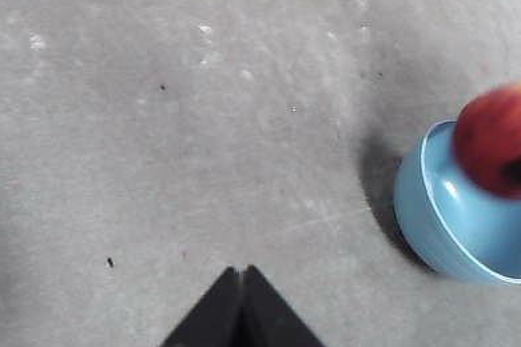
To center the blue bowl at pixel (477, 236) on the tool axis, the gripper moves 7 inches right and 6 inches down.
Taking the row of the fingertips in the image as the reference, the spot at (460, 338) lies below it.
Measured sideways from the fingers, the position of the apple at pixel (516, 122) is 6 inches right.
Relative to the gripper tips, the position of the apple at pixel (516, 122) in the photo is higher.
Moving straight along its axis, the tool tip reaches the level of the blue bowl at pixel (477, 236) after 12 inches.
